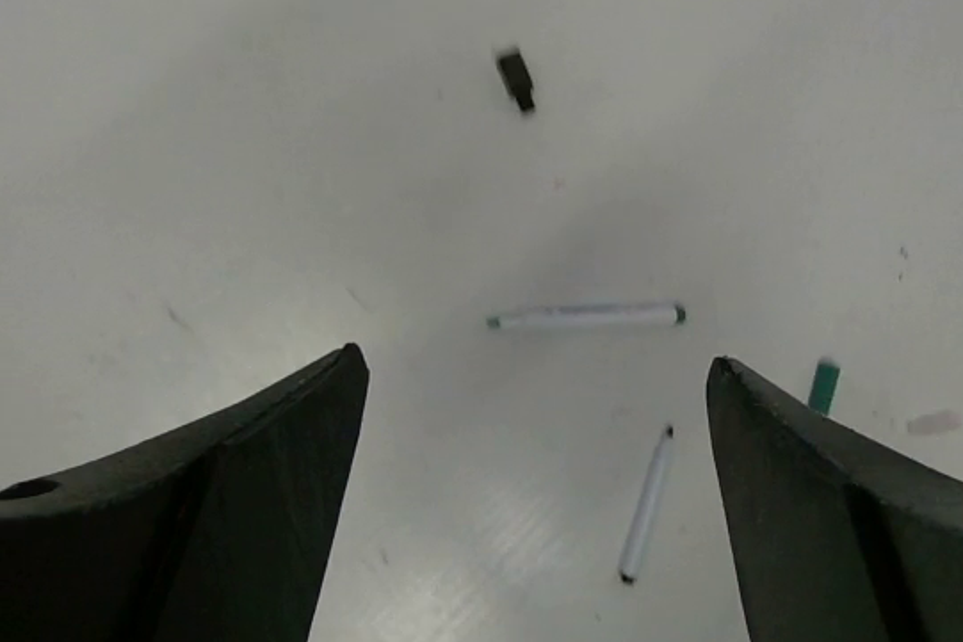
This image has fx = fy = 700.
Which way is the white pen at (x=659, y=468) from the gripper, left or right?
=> Right.
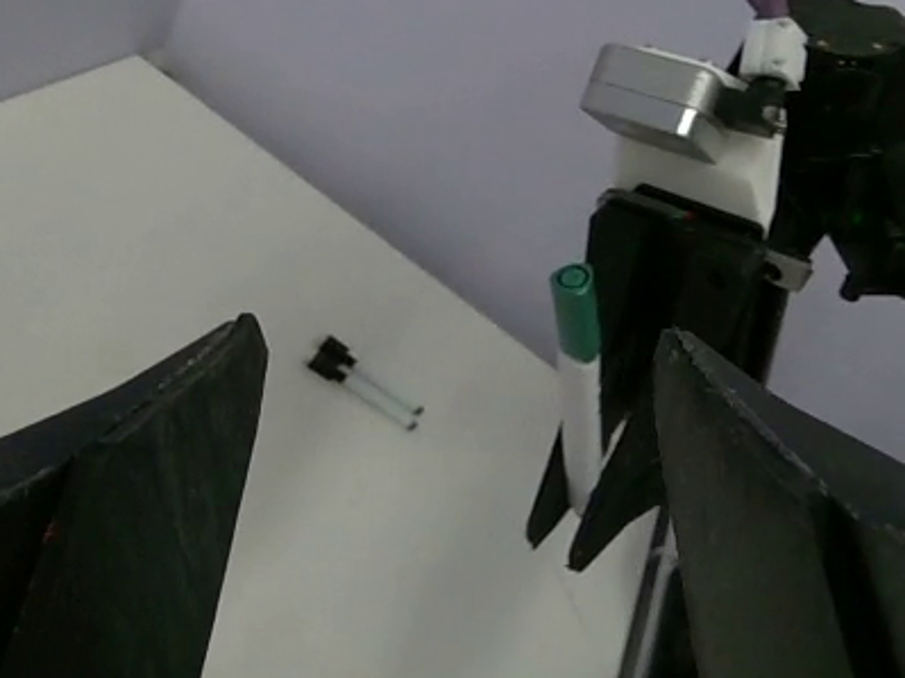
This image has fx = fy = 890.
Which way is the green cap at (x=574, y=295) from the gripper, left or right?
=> Right.
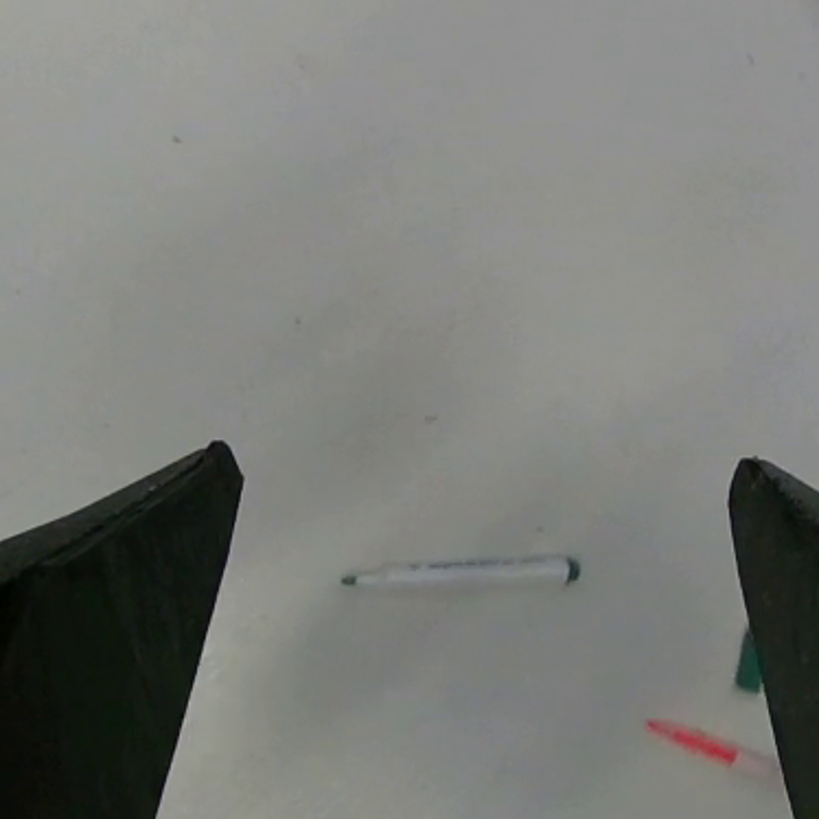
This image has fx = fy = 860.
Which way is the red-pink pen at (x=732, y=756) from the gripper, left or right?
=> Right.
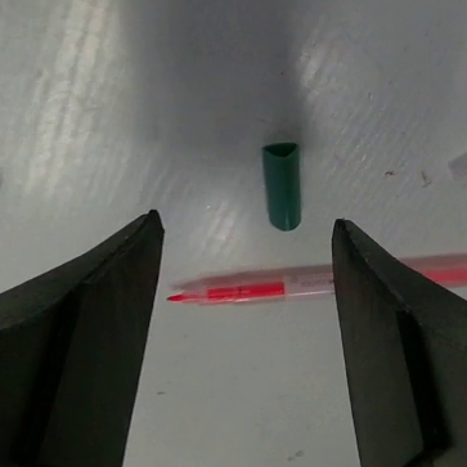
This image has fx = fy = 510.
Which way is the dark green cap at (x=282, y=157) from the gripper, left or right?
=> Right.
